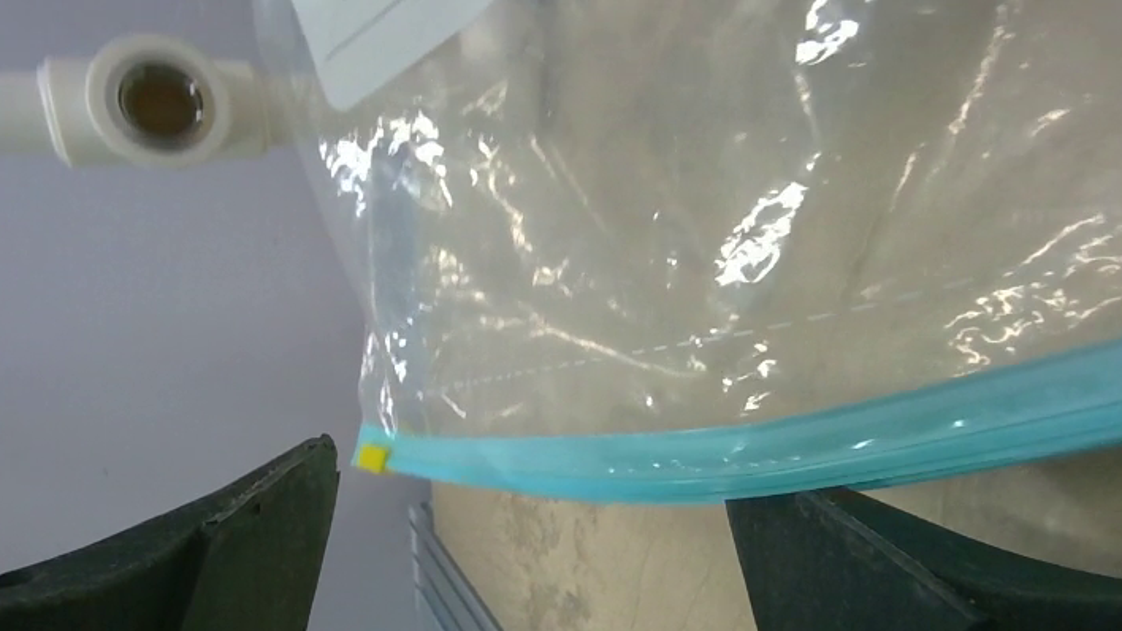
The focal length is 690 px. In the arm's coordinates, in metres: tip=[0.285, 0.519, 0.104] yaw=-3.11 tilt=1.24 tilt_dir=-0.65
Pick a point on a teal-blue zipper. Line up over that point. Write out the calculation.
Teal-blue zipper: at (1100, 395)
Going straight down, the gripper lands at: (814, 426)
Offset right in the image ≈ 0.068 m
Offset up in the image ≈ 0.025 m
Image right, in the arm's axes = (cos(yaw), sin(yaw)) = (cos(-3.11), sin(-3.11)) = (-1.000, -0.032)
Image up, in the arm's axes = (-sin(yaw), cos(yaw)) = (0.032, -1.000)
Move = offset right × image right + offset up × image up = 0.068 × (-1.000, -0.032) + 0.025 × (0.032, -1.000) = (-0.067, -0.027) m
Goal = tip + move = (0.285, 0.519) + (-0.067, -0.027) = (0.218, 0.492) m
Distance to move = √((-0.067)² + (-0.027)²) = 0.072 m
Lined up before the move (within 0.02 m)? 0.072 ≥ 0.02, so no
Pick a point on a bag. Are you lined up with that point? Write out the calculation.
Bag: at (759, 205)
Going straight down, the gripper lands at: (814, 426)
Offset right in the image ≈ -0.021 m
Offset up in the image ≈ 0.058 m
Image right, in the arm's axes = (cos(yaw), sin(yaw)) = (cos(-3.11), sin(-3.11)) = (-1.000, -0.032)
Image up, in the arm's axes = (-sin(yaw), cos(yaw)) = (0.032, -1.000)
Move = offset right × image right + offset up × image up = -0.021 × (-1.000, -0.032) + 0.058 × (0.032, -1.000) = (0.023, -0.057) m
Goal = tip + move = (0.285, 0.519) + (0.023, -0.057) = (0.308, 0.462) m
Distance to move = √(0.023² + (-0.057)²) = 0.061 m
Lined up (within 0.02 m)? 0.061 ≥ 0.02, so no
